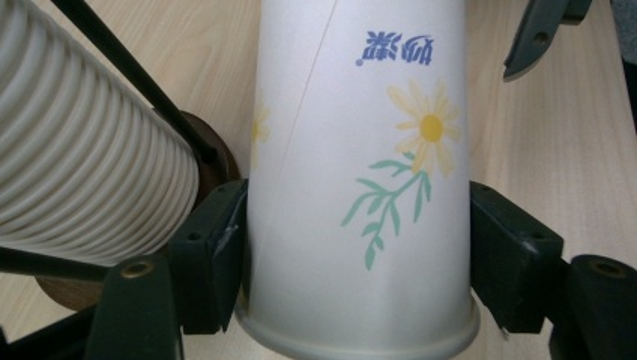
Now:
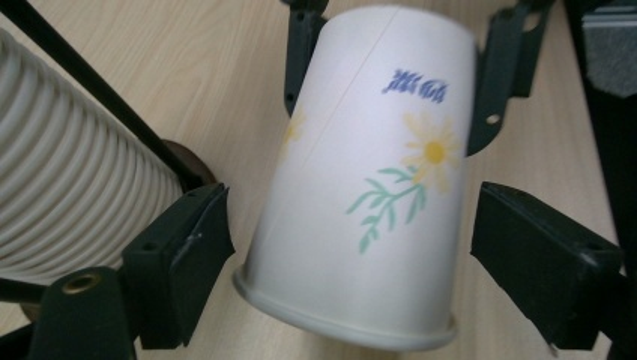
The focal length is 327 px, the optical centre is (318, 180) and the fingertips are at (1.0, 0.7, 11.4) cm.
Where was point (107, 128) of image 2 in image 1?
[121, 95]
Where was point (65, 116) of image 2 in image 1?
[77, 79]
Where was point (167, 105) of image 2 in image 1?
[176, 75]
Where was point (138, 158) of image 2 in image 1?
[153, 128]
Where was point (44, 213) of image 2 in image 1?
[61, 182]
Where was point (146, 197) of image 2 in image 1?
[162, 169]
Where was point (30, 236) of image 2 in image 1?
[48, 206]
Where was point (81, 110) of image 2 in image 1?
[94, 73]
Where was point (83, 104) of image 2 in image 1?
[95, 67]
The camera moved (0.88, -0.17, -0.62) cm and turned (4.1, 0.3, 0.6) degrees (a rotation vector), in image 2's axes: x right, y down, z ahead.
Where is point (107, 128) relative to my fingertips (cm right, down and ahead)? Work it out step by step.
Same point in image 1: (121, 95)
Lens distortion: small
Corrected for the turn = (121, 95) rotated by (-4.1, -0.3, -0.6) degrees = (121, 121)
Shift in x = 121 − 107 = 14 px
Pixels from centre = 121 − 318 = -197 px
Depth = (focal length × move right − pixels from centre × move ahead) ÷ shift = (327 × 0.88 − (-197) × (-0.62)) ÷ 14 = (287.76 − 122.14) ÷ 14 = 165.62 ÷ 14 = 11.8 cm
Right of the camera = (x − centre x) × depth ÷ focal length = (107 − 318) × 11.8 ÷ 327 = -7.6 cm
Down from the camera = (y − centre y) × depth ÷ focal length = (128 − 180) × 11.8 ÷ 327 = -1.9 cm
From the fingertips = (right, down, depth) − fingertips = (-7.6, -1.9, 11.8) − (1.0, 0.7, 11.4) = (-8.6, -2.6, 0.4) cm
Is that point where the fingertips would close? no
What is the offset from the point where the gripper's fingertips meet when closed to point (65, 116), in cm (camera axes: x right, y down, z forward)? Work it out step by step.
Same point in image 1: (77, 79)
Lens distortion: small
Corrected for the turn = (77, 79) rotated by (-4.1, -0.3, -0.6) degrees = (78, 106)
Shift in x = 78 − 65 = 13 px
Pixels from centre = 78 − 318 = -240 px
Depth = (focal length × move right − pixels from centre × move ahead) ÷ shift = (327 × 0.88 − (-240) × (-0.62)) ÷ 13 = (287.76 − 148.8) ÷ 13 = 138.96 ÷ 13 = 10.7 cm
Right of the camera = (x − centre x) × depth ÷ focal length = (65 − 318) × 10.7 ÷ 327 = -8.3 cm
Down from the camera = (y − centre y) × depth ÷ focal length = (116 − 180) × 10.7 ÷ 327 = -2.1 cm
From the fingertips = (right, down, depth) − fingertips = (-8.3, -2.1, 10.7) − (1.0, 0.7, 11.4) = (-9.3, -2.8, -0.7) cm
Is that point where the fingertips would close? no
